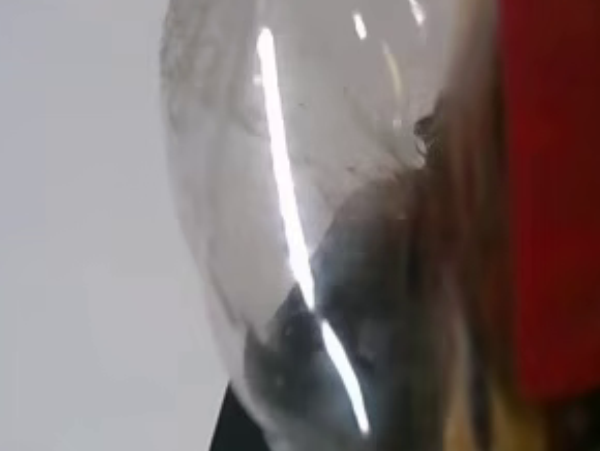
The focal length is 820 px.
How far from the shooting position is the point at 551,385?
0.07m

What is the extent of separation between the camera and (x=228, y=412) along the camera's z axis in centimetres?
7.6

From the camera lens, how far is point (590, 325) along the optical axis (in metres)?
0.11

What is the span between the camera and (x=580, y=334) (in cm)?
10.1
